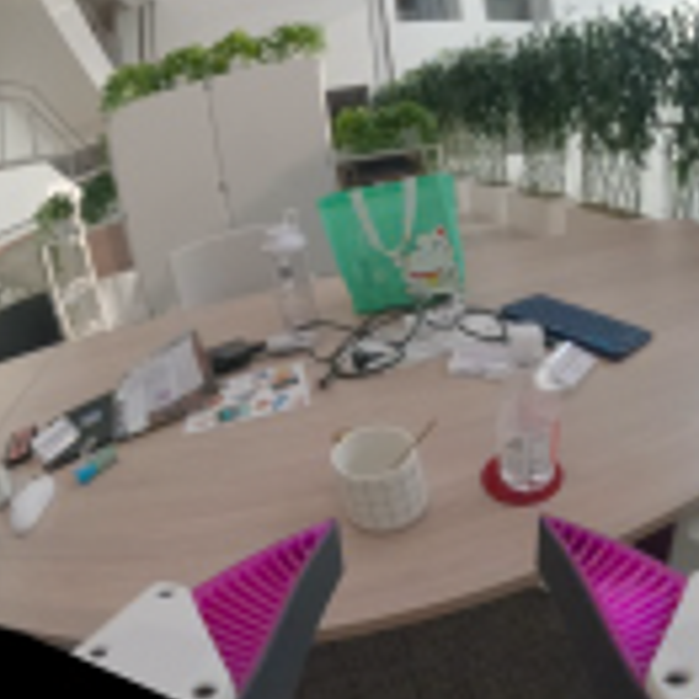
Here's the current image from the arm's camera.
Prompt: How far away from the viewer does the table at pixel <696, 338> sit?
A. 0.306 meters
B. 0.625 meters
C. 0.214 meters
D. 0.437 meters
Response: B

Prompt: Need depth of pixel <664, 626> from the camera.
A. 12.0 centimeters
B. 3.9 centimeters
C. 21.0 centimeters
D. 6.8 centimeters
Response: D

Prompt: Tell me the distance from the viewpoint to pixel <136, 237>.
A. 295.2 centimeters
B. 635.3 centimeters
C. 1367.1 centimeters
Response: A

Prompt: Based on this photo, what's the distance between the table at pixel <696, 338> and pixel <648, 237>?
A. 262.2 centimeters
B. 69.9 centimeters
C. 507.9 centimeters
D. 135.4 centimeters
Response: B

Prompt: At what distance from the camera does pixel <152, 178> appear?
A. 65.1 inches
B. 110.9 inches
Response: B

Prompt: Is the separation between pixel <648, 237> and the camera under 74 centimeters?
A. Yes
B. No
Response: B

